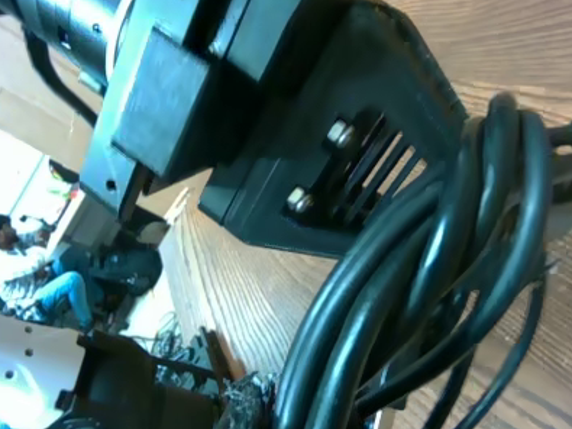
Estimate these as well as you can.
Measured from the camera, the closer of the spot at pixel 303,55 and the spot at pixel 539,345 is the spot at pixel 303,55.
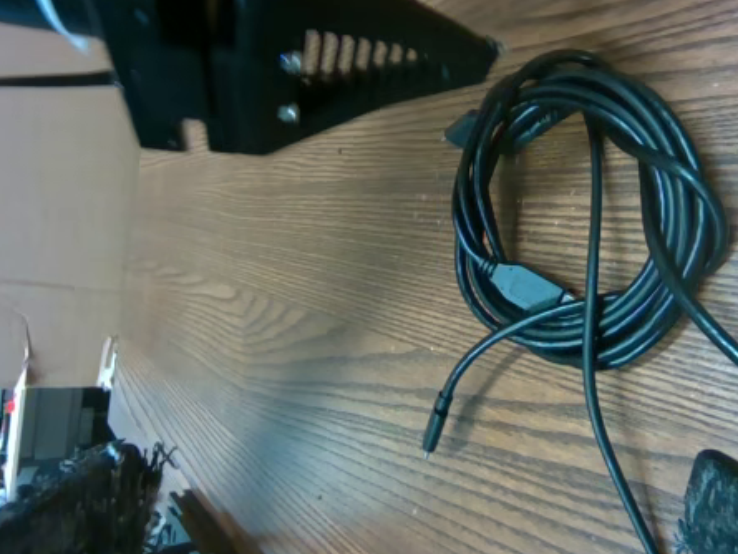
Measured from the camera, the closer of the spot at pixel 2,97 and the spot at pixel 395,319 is the spot at pixel 395,319.
